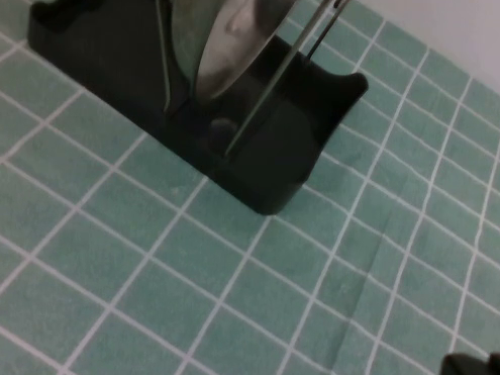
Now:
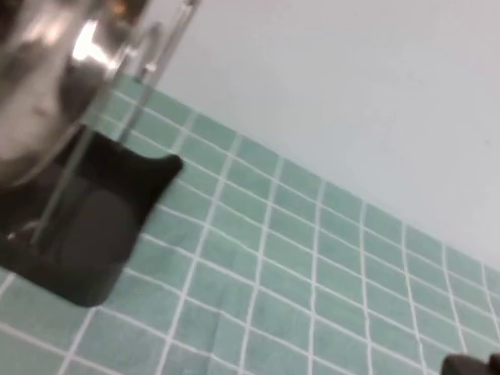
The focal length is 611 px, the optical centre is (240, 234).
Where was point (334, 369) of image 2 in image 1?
[486, 307]
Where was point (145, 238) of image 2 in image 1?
[323, 156]
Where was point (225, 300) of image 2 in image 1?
[389, 225]
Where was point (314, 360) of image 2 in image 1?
[468, 296]
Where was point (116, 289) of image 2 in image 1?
[291, 202]
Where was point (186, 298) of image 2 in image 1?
[352, 218]
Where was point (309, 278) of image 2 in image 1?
[478, 213]
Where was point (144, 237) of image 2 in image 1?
[322, 155]
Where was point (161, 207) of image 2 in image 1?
[341, 126]
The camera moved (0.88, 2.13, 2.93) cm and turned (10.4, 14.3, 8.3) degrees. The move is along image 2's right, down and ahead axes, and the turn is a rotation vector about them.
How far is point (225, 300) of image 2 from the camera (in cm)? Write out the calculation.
Same point in image 1: (389, 225)
Lens distortion: small
Corrected for the turn = (389, 225) rotated by (-10.4, -14.3, -8.3) degrees = (240, 325)
Disparity in y = 325 - 300 = 25 px
Pixels from centre = 325 - 234 = 91 px
Depth = (focal length * move down - pixels from centre * move ahead) / disparity = (611 * 2.13 - 91 * 2.93) / 25 = (1301.43 - 266.63) / 25 = 1034.8 / 25 = 41.4 cm
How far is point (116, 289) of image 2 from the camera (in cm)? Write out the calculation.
Same point in image 1: (291, 202)
Lens distortion: small
Corrected for the turn = (291, 202) rotated by (-10.4, -14.3, -8.3) degrees = (140, 318)
Disparity in y = 318 - 289 = 29 px
Pixels from centre = 318 - 234 = 84 px
Depth = (focal length * move down - pixels from centre * move ahead) / disparity = (611 * 2.13 - 84 * 2.93) / 29 = (1301.43 - 246.12) / 29 = 1055.31 / 29 = 36.4 cm
